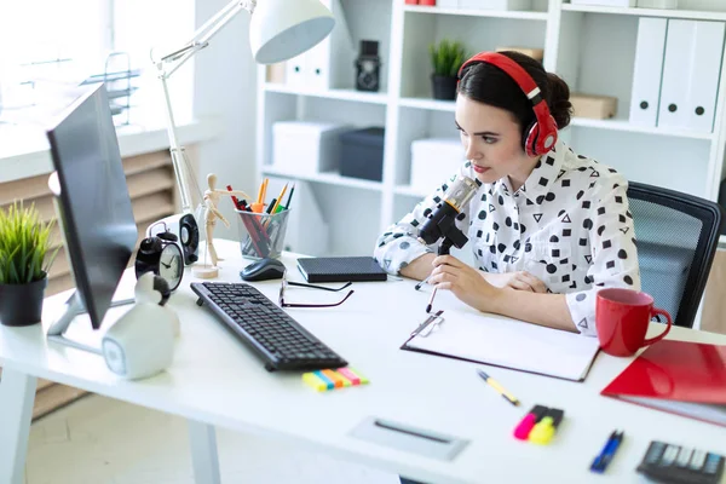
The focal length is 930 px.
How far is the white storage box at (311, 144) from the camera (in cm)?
349.6
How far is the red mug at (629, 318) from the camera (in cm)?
156.5
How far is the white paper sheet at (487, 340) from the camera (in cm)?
158.3
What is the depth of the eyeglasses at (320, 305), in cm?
182.7
